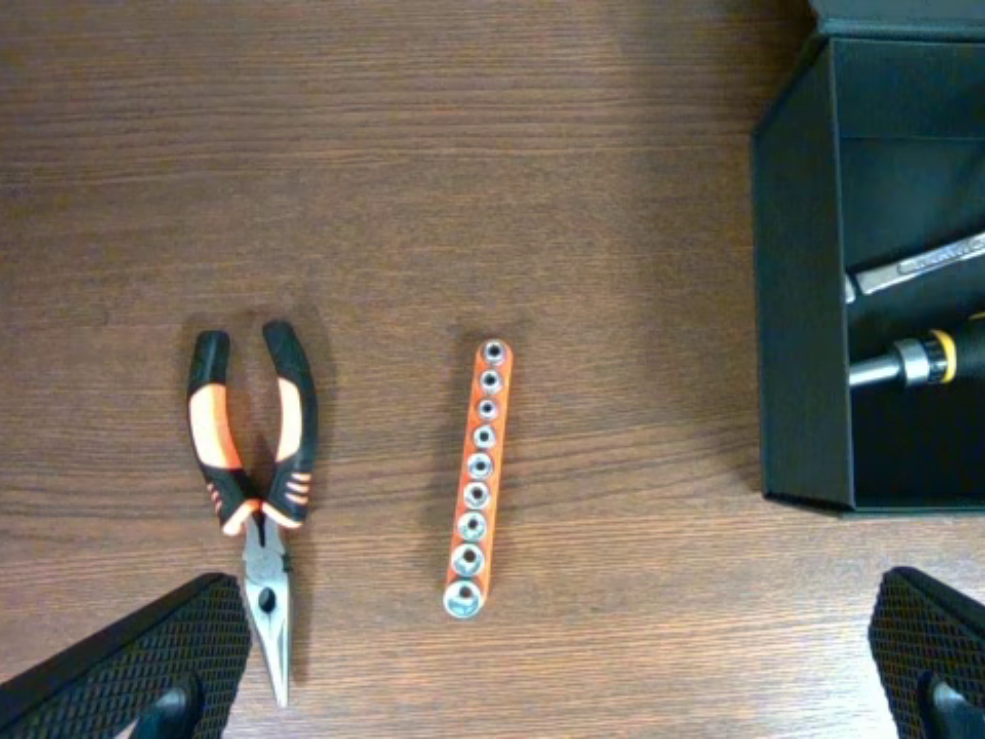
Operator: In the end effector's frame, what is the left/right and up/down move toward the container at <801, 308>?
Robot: 9.8 cm right / 2.5 cm down.
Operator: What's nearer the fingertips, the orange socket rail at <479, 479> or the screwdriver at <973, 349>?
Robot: The orange socket rail.
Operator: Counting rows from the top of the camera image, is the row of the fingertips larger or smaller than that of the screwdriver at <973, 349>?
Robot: Larger.
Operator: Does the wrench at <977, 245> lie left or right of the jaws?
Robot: Right.
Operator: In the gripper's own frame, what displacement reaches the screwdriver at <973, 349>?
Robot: 18.2 cm right / 4.9 cm down / 19.7 cm forward.
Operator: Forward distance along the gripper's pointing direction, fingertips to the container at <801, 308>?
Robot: Approximately 18.5 cm.
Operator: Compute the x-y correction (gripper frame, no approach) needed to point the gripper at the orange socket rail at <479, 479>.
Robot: 3.6 cm left / 9.7 cm down.
